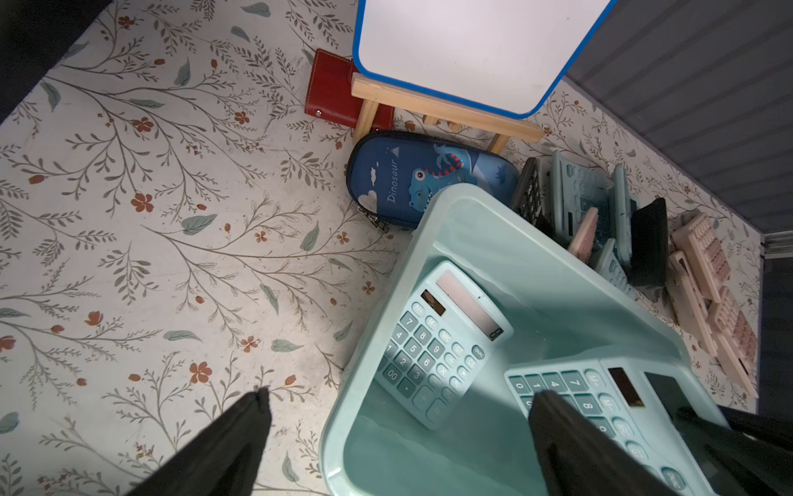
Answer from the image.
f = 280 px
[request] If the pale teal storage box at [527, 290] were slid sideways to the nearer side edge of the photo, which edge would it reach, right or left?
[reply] right
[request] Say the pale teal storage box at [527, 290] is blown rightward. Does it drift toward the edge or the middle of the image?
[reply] the edge
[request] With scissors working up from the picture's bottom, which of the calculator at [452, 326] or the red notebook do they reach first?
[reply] the calculator
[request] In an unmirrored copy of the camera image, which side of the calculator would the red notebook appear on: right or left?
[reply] left
